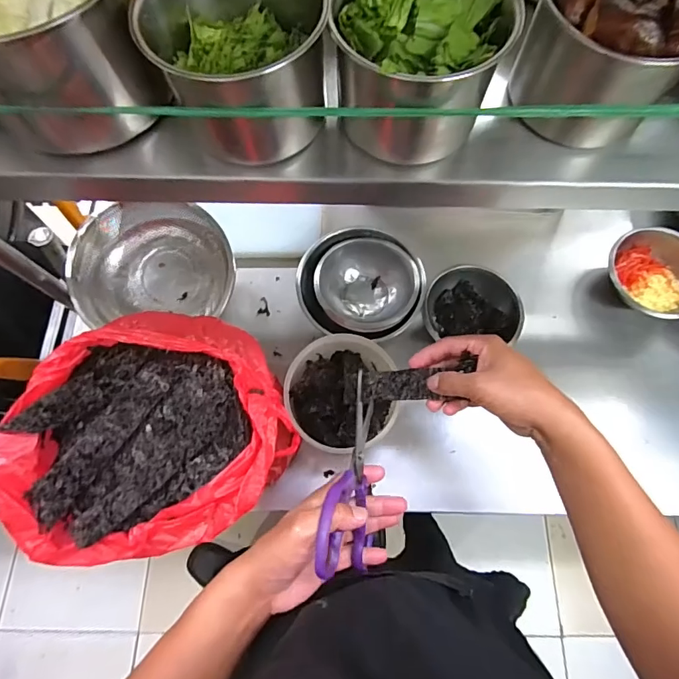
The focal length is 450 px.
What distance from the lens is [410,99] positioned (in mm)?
298

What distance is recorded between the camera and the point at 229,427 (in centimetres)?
50.4

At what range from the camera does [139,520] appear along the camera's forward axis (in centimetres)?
48.7

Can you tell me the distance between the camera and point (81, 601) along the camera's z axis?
1415 millimetres

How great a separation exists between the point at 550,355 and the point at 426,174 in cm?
51.8

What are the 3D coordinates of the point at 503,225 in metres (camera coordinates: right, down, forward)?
(0.318, -0.223, 0.851)

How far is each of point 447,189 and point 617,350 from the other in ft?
1.376

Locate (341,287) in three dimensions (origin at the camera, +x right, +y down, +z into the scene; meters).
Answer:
(0.004, -0.088, 0.743)

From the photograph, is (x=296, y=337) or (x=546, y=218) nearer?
(x=296, y=337)

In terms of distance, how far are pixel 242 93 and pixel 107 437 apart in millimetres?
384

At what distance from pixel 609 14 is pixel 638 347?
2.123 feet

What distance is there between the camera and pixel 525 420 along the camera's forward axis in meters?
0.413

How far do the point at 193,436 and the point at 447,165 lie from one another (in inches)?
14.75

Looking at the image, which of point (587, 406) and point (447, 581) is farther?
point (587, 406)

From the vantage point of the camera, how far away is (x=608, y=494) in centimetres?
38.9

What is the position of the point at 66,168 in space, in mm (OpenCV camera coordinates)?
(-234, -148, 384)

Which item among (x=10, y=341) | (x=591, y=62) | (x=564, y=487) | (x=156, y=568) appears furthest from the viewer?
(x=156, y=568)

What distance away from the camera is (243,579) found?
407 mm

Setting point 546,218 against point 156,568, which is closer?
point 546,218

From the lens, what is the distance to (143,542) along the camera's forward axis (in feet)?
1.536

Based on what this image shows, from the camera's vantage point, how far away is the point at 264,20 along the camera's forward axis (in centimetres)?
32.2

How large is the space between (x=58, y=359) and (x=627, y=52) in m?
0.577

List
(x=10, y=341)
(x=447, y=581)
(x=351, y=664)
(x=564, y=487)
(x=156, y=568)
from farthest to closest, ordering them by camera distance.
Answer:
(x=156, y=568) → (x=10, y=341) → (x=447, y=581) → (x=564, y=487) → (x=351, y=664)
